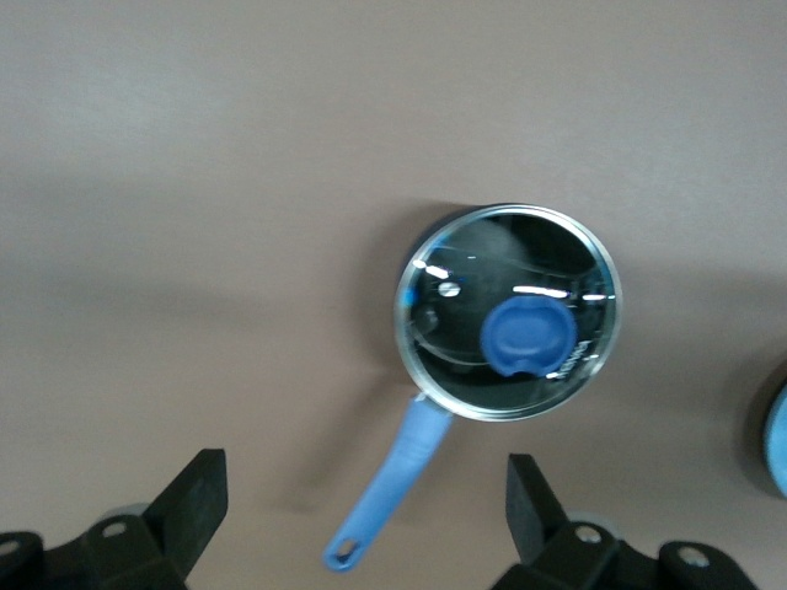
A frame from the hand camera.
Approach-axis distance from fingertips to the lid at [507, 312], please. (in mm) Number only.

152

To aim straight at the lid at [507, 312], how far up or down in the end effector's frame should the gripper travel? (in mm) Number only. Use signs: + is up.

41

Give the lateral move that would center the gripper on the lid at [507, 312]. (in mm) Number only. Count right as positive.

82

